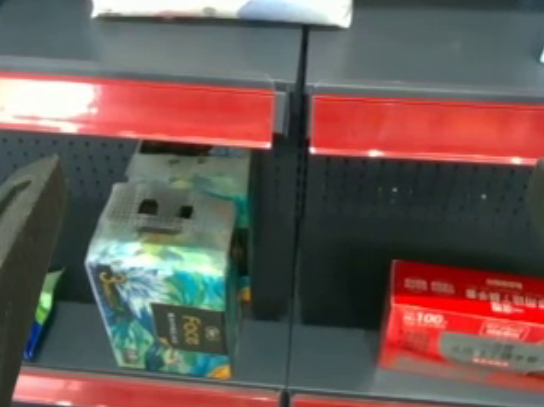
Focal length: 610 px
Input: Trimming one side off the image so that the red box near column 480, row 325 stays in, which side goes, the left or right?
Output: Left.
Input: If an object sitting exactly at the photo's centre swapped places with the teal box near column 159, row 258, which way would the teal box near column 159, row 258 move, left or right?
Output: Right.
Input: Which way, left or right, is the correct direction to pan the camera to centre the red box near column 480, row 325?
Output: Right.
